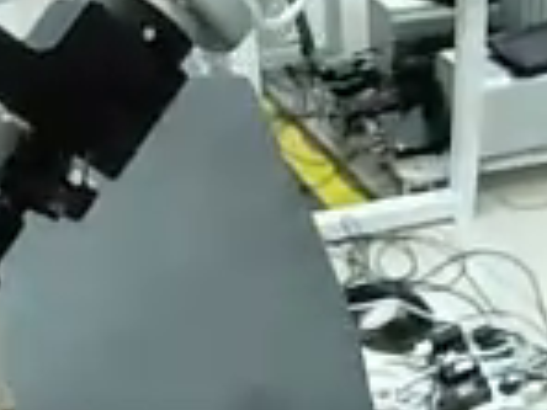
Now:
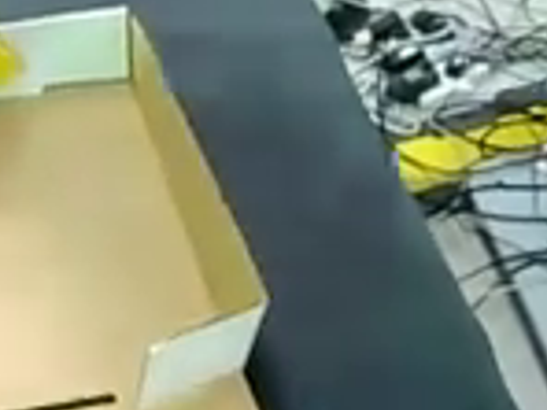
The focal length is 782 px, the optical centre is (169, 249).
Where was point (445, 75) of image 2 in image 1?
[498, 391]
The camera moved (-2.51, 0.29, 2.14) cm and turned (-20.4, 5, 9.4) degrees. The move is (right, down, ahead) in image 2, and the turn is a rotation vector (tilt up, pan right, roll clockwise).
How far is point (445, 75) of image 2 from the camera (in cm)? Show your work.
In image 1: (498, 391)
Lens distortion: too large to triangulate
Depth ≈ 132.3 cm
